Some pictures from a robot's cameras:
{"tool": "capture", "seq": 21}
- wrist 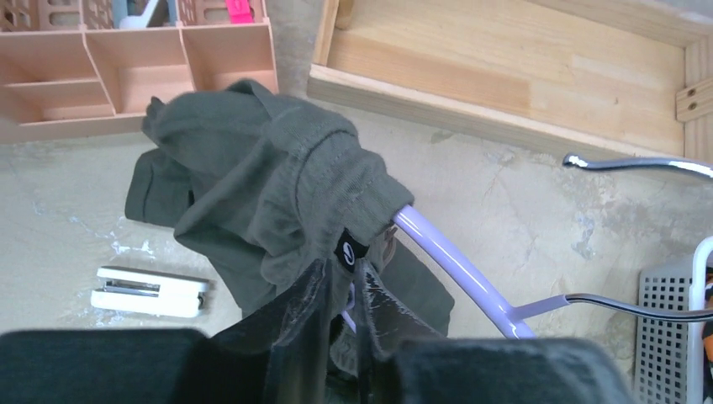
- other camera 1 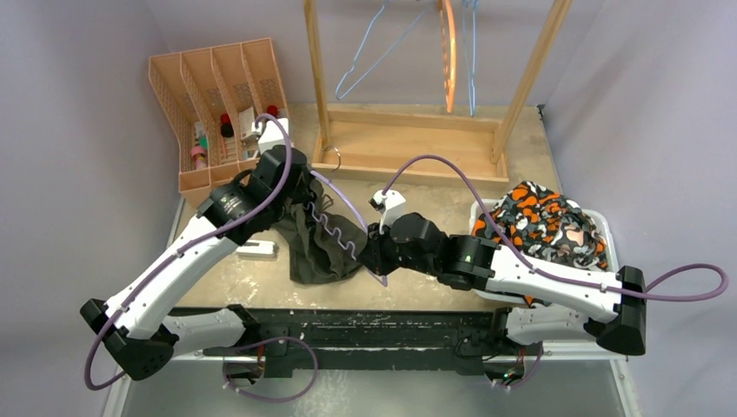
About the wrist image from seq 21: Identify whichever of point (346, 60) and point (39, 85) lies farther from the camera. Point (346, 60) is deeper.
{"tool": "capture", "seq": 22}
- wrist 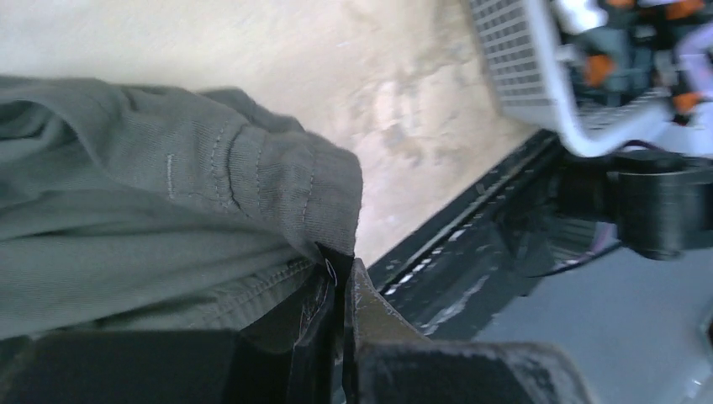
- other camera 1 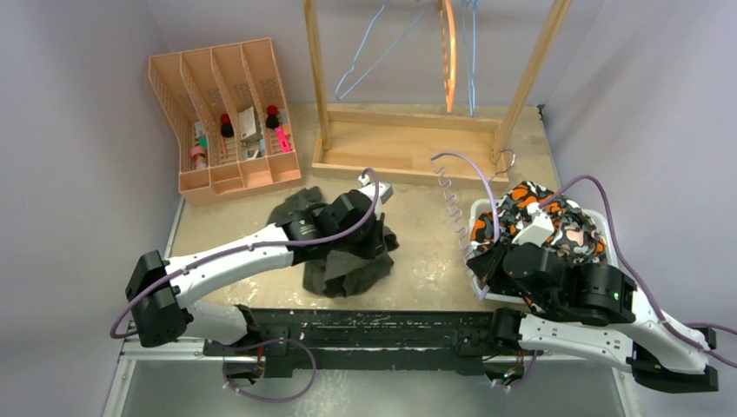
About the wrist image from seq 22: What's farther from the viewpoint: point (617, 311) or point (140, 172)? Point (617, 311), I'd say.
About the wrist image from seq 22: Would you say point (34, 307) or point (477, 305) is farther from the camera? Looks like point (477, 305).
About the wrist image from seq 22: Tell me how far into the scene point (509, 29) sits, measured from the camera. I'd estimate 29.1 centimeters.
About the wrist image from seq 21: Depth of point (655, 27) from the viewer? Point (655, 27) sits about 52.9 centimeters away.
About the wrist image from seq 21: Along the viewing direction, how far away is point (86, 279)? I'd estimate 36.6 centimeters.
